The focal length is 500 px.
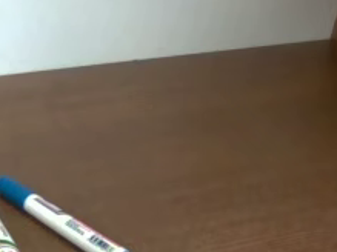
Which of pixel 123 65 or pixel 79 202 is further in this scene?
pixel 123 65

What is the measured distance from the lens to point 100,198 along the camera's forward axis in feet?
1.28

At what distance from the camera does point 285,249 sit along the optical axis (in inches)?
14.03

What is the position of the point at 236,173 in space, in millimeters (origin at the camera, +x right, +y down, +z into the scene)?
(57, 41, 440)

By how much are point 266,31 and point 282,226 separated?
1.341 ft

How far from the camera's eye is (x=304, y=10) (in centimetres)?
73.6

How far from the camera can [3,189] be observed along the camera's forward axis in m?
0.37

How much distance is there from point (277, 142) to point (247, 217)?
0.13 meters

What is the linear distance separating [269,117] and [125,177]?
0.630 ft

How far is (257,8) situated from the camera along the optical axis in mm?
704

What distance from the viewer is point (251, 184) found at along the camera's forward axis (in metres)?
0.42

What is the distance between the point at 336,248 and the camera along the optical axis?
36.1 centimetres

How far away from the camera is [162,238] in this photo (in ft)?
1.17

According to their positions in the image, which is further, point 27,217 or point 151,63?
point 151,63

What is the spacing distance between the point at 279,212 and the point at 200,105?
7.59 inches

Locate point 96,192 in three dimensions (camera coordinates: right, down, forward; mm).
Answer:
(-59, 55, 399)

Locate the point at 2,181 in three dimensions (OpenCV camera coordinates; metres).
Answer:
(-0.131, 0.044, 0.379)

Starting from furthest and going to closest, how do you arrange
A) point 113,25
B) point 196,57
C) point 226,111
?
point 196,57
point 113,25
point 226,111

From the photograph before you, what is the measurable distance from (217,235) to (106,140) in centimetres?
15.9

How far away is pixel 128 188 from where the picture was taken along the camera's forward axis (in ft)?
1.33

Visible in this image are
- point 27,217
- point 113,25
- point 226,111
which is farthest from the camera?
point 113,25

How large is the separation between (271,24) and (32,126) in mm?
390
